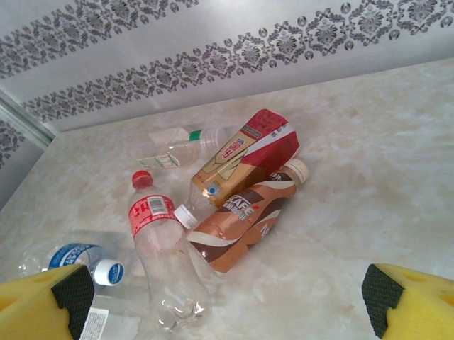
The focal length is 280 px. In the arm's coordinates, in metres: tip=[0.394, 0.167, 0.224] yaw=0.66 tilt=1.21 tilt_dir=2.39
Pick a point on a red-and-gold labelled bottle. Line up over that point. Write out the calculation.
Red-and-gold labelled bottle: at (245, 156)
Where the gripper would land: below the image
Offset right in the image ≈ -0.036 m
Offset up in the image ≈ 0.203 m
Image right, in the arm's axes = (cos(yaw), sin(yaw)) = (cos(0.66), sin(0.66)) = (0.790, 0.613)
Image up, in the arm's axes = (-sin(yaw), cos(yaw)) = (-0.613, 0.790)
Move = offset right × image right + offset up × image up = -0.036 × (0.790, 0.613) + 0.203 × (-0.613, 0.790) = (-0.153, 0.138) m
Target = tip + move = (0.394, 0.167) + (-0.153, 0.138) = (0.241, 0.305) m
Length of the move = √((-0.153)² + 0.138²) = 0.206 m
Already lined up (within 0.02 m)? 0.206 ≥ 0.02, so no
